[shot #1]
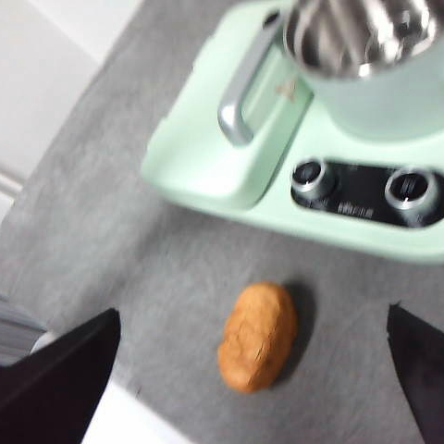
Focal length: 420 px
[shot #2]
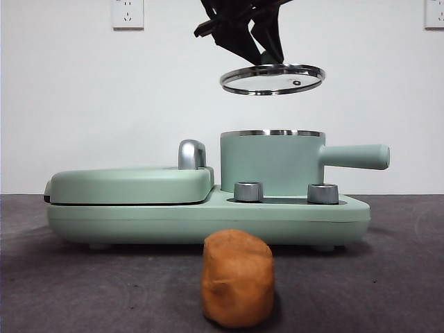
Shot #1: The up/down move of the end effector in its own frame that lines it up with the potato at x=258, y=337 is fourteen centimetres down.
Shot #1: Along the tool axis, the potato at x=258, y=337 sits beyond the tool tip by eighteen centimetres.
